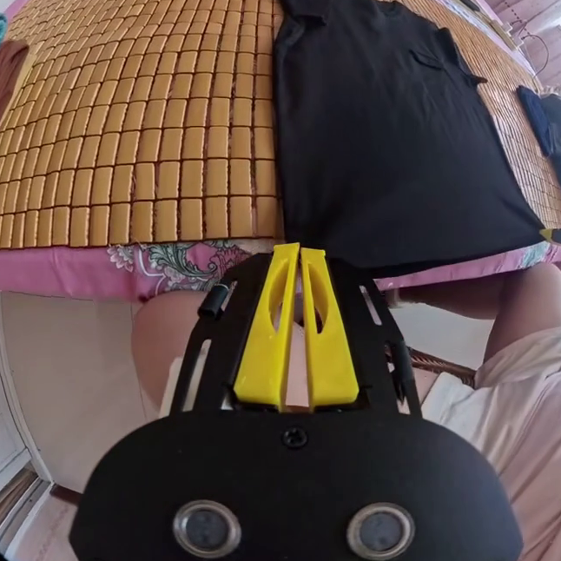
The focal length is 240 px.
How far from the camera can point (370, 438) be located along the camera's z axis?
0.159 ft

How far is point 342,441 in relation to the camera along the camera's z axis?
0.161 ft

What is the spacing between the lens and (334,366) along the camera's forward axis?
0.230 feet

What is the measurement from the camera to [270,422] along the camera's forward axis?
0.054m

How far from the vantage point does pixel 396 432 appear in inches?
1.91

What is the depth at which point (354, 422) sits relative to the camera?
5.2 cm

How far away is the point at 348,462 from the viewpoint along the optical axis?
4.5cm

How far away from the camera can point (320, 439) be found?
0.050 metres

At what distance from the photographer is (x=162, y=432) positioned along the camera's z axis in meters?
0.052
